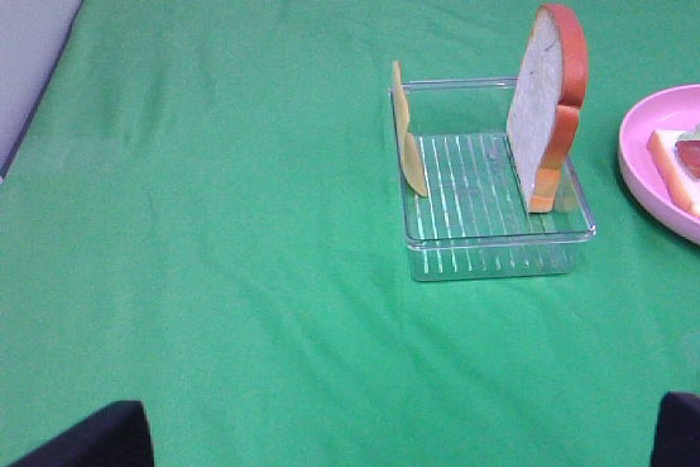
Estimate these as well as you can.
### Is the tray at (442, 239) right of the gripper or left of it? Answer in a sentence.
Aligning the TCP with the tray at (442, 239) requires a shift to the right.

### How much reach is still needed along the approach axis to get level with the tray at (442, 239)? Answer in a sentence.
Counting only the direction the gripper points, the tray at (442, 239) is ahead of the jaw tips by 32.0 cm.

